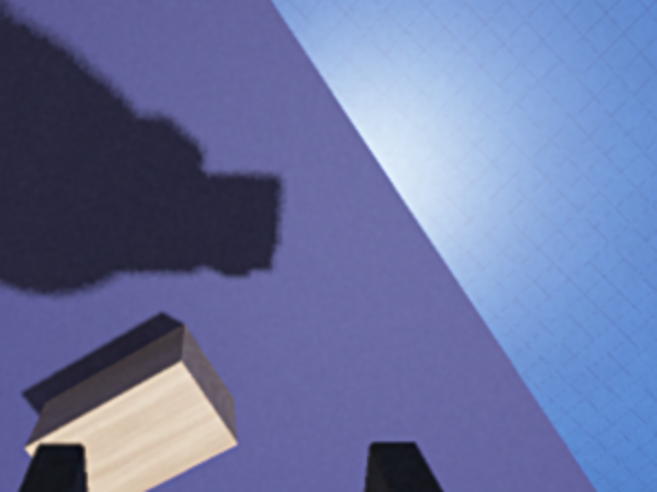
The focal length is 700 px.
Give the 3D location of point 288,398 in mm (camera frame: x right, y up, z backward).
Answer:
(-16, -59, -263)

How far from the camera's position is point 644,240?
0.879 ft

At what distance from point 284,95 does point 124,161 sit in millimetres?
56

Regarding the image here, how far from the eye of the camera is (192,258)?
243 mm

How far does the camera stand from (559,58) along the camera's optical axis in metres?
0.246

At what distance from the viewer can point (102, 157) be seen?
22.9 centimetres

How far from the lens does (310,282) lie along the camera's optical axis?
25.2 centimetres

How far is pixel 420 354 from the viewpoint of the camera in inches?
10.49

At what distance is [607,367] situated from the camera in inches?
11.03

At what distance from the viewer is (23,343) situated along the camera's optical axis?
0.240 metres

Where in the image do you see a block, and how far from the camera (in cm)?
(143, 418), 22.0 cm

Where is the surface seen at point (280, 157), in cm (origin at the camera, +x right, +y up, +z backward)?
(-1.8, 2.9, -23.9)
